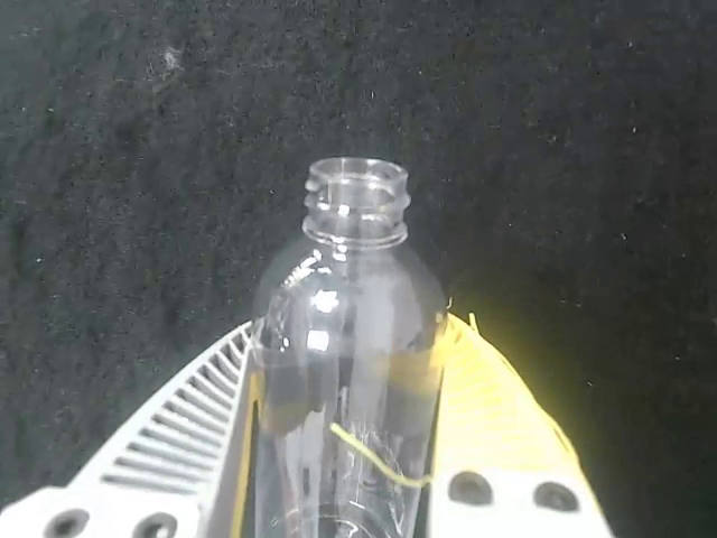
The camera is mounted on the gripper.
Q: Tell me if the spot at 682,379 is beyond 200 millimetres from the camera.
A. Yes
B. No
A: B.
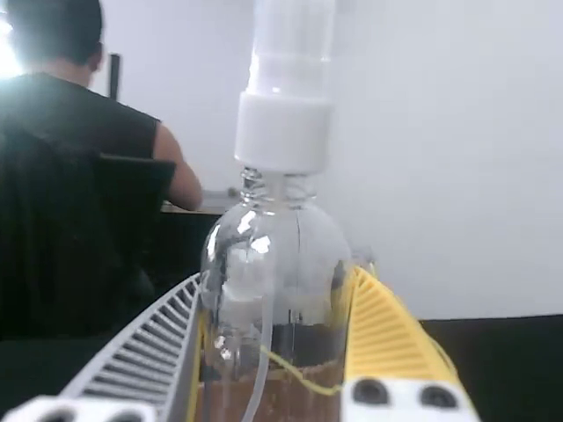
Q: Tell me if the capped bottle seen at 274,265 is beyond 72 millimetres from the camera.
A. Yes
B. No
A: A.
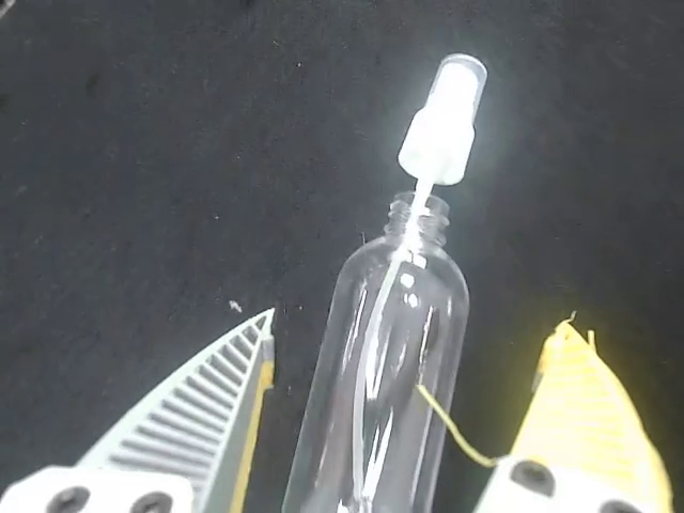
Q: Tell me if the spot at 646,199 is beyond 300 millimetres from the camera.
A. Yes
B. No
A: B.
